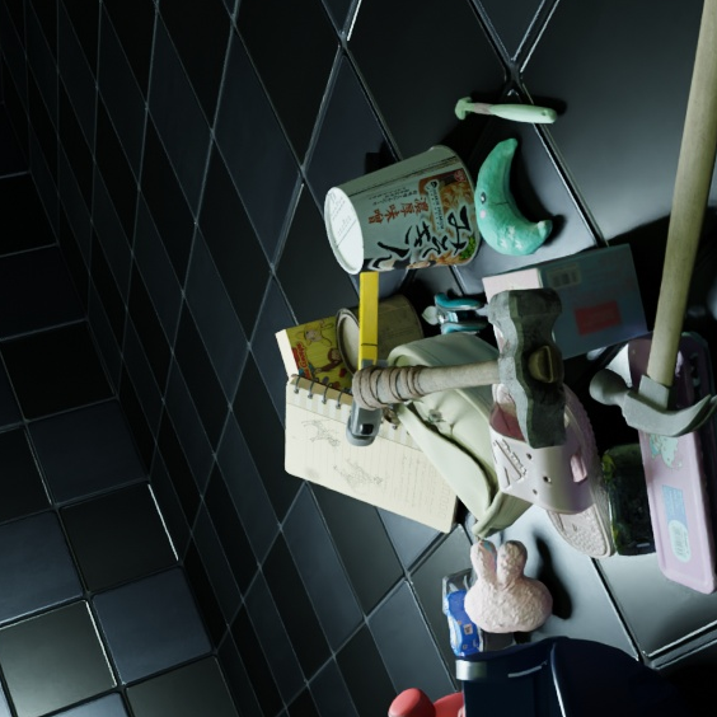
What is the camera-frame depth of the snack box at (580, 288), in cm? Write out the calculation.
Opposite edges: (485, 296), (633, 257)
Real size parallel to the image plane ~ 12.7 cm
Size in pixels = sqrt((633 - 485)**2 + (296 - 257)**2) = 153 px
Focal length ~ 1170 px
Depth = focal length * real size / size in pixels = 1170 * 12.7 / 153 = 97.1 cm
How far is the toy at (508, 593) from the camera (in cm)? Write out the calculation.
Opposite edges: (508, 540), (508, 633)
Real size parallel to the image plane ~ 10.2 cm
Size in pixels = 633 - 540 = 93 px
Depth = focal length * real size / size in pixels = 1170 * 10.2 / 93 = 128.3 cm
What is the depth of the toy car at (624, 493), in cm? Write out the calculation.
Opposite edges: (617, 445), (635, 556)
Real size parallel to the image plane ~ 9.6 cm
Size in pixels = sqrt((635 - 617)**2 + (556 - 445)**2) = 112 px
Depth = focal length * real size / size in pixels = 1170 * 9.6 / 112 = 100.3 cm
